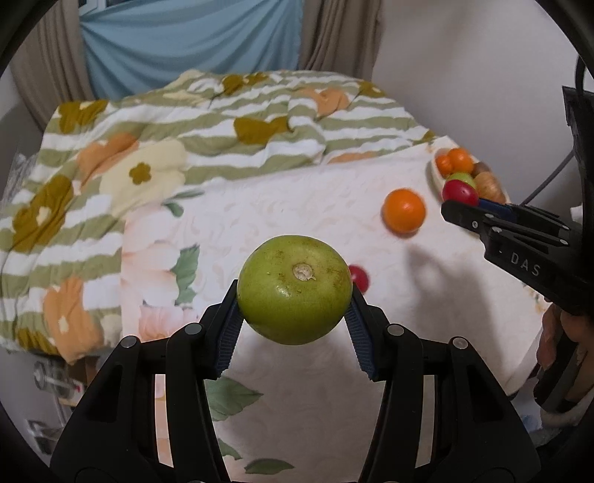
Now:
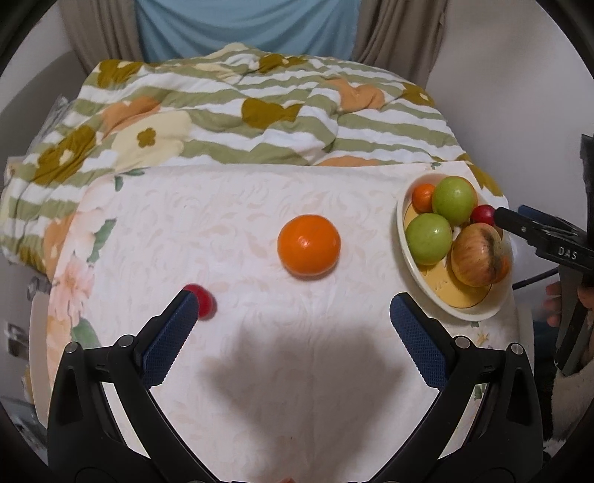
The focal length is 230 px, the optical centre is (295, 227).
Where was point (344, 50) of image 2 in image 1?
[290, 61]
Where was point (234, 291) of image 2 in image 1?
[371, 263]
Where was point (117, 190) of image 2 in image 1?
[177, 215]
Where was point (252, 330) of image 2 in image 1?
[399, 286]
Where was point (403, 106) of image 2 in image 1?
[365, 102]
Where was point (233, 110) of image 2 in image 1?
[226, 131]
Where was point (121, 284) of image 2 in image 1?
hidden
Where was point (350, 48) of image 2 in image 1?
[295, 58]
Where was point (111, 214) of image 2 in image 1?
[186, 241]
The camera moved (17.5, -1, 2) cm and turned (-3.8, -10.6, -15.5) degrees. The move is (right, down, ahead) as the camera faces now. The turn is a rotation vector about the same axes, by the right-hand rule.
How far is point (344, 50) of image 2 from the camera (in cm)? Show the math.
Match in image 1: (290, 61)
Lens distortion: too large to triangulate
Estimated depth ~ 108.1 cm
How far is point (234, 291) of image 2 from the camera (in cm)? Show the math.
Match in image 1: (371, 263)
Lens distortion: small
Corrected for the turn = (371, 263) rotated by (3.8, 10.6, 15.5) degrees = (408, 276)
Disparity in x = 408 - 234 = 174 px
Pixels from centre = 408 - 295 = 113 px
Depth = (focal length * move right - pixels from centre * move ahead) / disparity = (230 * 17.5 - 113 * 2) / 174 = (4025 - 226) / 174 = 3799 / 174 = 21.8 cm
